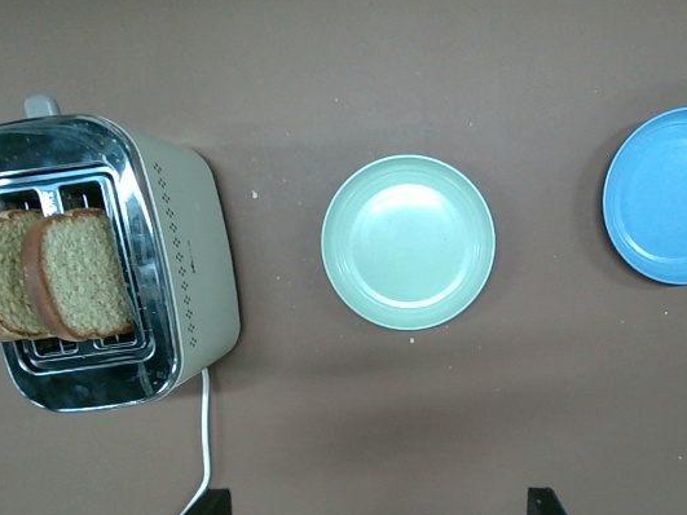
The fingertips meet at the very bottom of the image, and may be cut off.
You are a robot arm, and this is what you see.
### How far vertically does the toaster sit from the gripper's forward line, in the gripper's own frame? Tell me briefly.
It's 16.0 centimetres up.

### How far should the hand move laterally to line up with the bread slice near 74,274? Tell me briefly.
Best guess: 25.9 centimetres left.

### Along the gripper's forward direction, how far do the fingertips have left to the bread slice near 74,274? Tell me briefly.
23.6 centimetres.

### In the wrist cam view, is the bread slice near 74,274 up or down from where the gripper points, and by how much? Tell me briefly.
It's 6.9 centimetres up.

